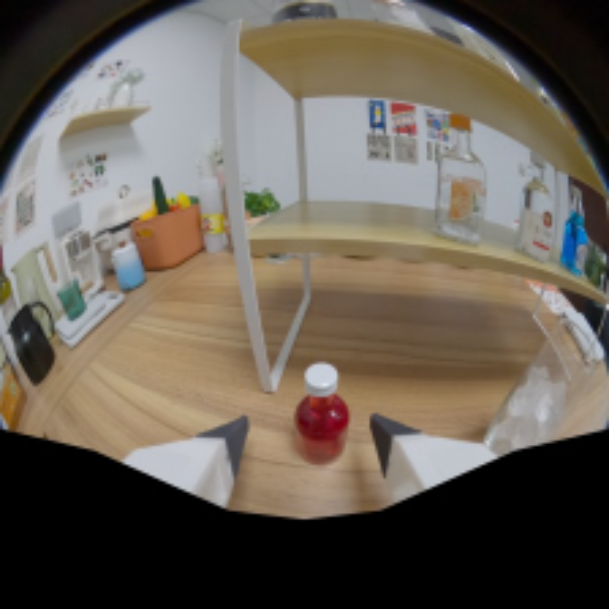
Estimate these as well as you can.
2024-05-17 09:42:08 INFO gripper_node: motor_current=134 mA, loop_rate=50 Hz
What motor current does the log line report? 134 mA
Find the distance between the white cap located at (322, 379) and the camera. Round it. Roughly 12 centimeters
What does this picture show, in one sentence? A two-fingered gripper is open around a small bottle of red liquid with a white cap on a wooden table, with a shelf of bottles behind it.
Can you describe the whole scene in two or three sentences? A wide-angle view looks over a wood-grain tabletop where a white and dark gripper is open on either side of a red bottle with a white cap. Behind it stands a shelf unit with a white frame and pale wooden boards holding several bottles, and a clear container is on the right. On the left are a dark pitcher, a blue and white container and an orange-brown basket of produce, with white walls and small posters in the background.
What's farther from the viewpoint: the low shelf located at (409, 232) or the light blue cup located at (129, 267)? The light blue cup
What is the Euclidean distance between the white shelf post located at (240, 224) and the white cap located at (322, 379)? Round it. Roughly 11 centimeters
